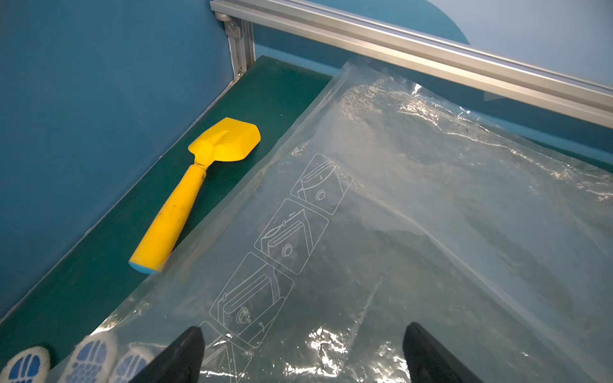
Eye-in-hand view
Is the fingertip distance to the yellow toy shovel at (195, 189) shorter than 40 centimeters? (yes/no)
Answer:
yes
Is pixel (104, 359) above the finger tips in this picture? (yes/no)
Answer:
no
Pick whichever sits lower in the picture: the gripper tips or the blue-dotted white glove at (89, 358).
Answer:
the blue-dotted white glove at (89, 358)
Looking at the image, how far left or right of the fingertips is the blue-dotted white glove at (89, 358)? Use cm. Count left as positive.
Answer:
+15.1
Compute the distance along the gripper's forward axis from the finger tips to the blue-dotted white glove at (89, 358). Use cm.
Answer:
2.4
